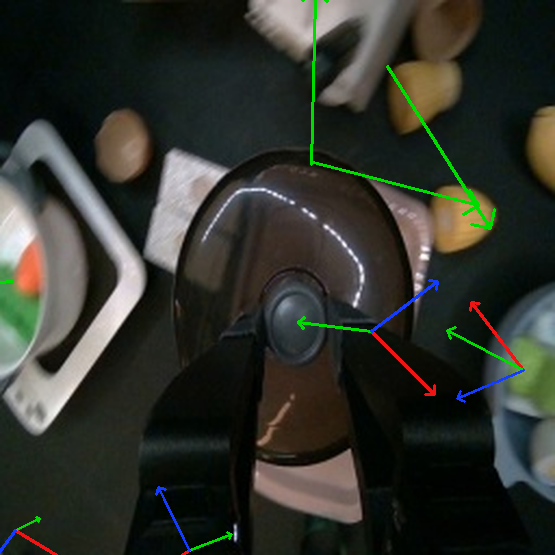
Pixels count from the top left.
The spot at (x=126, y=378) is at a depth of 12.6 inches.
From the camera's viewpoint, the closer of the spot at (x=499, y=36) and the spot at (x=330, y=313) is the spot at (x=330, y=313).
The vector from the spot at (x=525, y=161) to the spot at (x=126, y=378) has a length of 14.4 inches.
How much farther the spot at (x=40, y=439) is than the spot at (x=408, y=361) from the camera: 9.7 inches.
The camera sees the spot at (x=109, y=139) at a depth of 11.7 inches.
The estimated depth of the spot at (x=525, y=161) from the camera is 10.2 inches.
